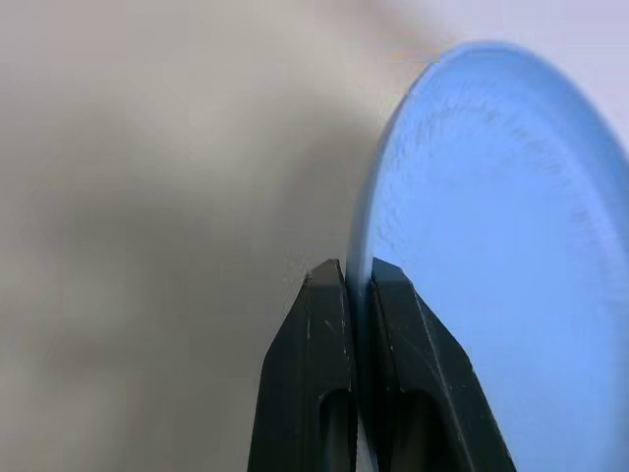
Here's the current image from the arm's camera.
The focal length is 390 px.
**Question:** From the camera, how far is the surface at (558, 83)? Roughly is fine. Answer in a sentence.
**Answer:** From the lens, the surface at (558, 83) is about 168 mm away.

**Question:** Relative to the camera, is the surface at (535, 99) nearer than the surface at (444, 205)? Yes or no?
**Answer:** no

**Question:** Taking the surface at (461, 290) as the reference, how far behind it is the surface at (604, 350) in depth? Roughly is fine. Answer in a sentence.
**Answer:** The front-to-back separation from the surface at (461, 290) back to the surface at (604, 350) is 44 mm.

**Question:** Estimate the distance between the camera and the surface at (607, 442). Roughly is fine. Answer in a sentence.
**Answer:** The distance from the camera to the surface at (607, 442) is 162 mm.

